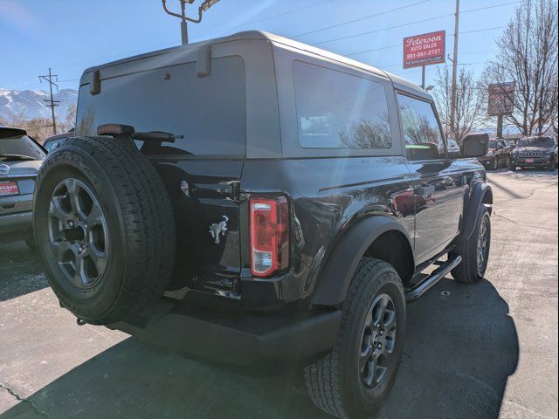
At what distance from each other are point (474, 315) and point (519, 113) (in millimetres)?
30448

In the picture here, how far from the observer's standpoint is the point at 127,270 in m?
1.77

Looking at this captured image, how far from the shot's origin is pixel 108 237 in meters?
1.81

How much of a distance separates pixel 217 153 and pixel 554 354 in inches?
106

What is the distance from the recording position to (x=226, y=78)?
1971 millimetres

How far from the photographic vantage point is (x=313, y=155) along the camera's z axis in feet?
6.54

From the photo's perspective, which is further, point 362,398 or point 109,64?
point 109,64

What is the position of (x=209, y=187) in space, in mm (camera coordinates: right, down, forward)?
(-338, -107, 1890)

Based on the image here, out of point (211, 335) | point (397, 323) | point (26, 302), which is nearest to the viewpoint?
point (211, 335)

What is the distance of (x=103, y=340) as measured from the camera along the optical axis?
324 centimetres

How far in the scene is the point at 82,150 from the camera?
1.90 meters

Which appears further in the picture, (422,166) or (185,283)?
(422,166)

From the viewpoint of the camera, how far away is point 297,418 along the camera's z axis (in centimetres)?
226

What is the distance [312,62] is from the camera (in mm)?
2121

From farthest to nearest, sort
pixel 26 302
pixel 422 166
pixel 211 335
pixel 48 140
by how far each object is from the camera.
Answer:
pixel 48 140 → pixel 26 302 → pixel 422 166 → pixel 211 335

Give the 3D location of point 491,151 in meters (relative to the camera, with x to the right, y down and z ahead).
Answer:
(11.62, -3.19, 21.55)

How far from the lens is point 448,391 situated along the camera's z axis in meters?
2.47

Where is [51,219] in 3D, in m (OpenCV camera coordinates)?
(-1.29, 0.06, 2.22)

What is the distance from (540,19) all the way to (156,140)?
2687 cm

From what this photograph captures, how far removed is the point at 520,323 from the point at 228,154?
9.87 ft

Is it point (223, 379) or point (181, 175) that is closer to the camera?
point (181, 175)

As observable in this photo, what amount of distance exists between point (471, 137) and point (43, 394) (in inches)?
162

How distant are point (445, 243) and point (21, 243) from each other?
6561 millimetres
